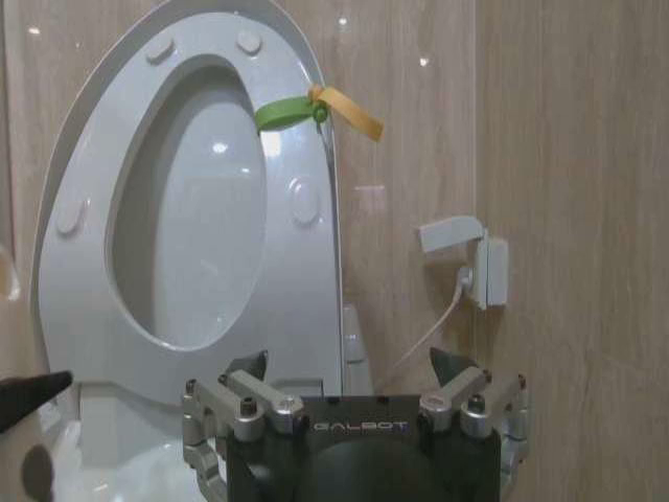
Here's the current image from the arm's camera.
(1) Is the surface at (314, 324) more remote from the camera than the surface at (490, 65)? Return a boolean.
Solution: false
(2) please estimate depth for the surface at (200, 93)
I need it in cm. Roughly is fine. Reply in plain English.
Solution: Roughly 51 centimetres.
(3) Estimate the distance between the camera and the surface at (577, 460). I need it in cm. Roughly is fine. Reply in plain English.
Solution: Close to 44 centimetres.
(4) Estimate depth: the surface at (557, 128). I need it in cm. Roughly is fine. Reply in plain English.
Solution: That's 47 centimetres.
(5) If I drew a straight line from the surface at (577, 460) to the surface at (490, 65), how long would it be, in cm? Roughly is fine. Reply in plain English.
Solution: That's roughly 54 centimetres.
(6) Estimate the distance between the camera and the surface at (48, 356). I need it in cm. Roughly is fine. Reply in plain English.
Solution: That's 43 centimetres.
